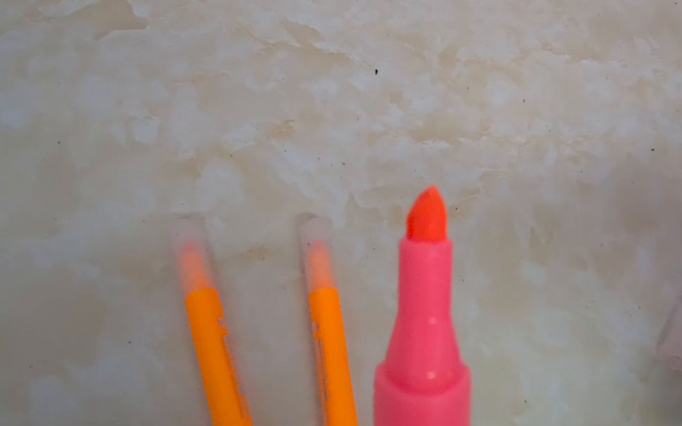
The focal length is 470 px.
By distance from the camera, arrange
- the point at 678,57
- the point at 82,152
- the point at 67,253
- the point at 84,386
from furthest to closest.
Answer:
the point at 678,57
the point at 82,152
the point at 67,253
the point at 84,386

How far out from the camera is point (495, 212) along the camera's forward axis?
275 millimetres

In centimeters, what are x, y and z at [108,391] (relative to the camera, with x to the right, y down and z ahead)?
(-10.0, 7.4, 22.8)

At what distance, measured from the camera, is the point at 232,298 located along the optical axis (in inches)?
9.77

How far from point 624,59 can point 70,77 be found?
1.220 feet

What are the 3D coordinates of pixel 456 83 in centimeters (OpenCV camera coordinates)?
(8.0, -8.2, 31.2)

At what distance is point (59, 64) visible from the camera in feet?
0.974

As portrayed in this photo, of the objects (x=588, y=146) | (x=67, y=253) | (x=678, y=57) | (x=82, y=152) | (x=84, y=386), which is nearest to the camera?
(x=84, y=386)

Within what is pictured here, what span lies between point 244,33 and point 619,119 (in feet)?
0.860

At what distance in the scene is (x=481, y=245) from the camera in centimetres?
26.6

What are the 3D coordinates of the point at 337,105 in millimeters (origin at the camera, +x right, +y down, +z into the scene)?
(0, -63, 299)

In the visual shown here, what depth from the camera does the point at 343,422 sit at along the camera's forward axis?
8.50 inches

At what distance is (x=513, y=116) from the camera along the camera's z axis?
1.000 ft

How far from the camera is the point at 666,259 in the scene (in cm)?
26.9

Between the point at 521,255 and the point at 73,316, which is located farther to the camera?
the point at 521,255

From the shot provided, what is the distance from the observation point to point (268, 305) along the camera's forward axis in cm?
24.7

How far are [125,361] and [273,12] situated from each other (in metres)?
0.216

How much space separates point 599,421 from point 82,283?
0.876ft

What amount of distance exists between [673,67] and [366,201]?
27.5 cm

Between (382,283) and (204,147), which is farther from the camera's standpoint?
(204,147)

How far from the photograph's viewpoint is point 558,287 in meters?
0.258

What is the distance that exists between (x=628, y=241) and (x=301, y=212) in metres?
0.203
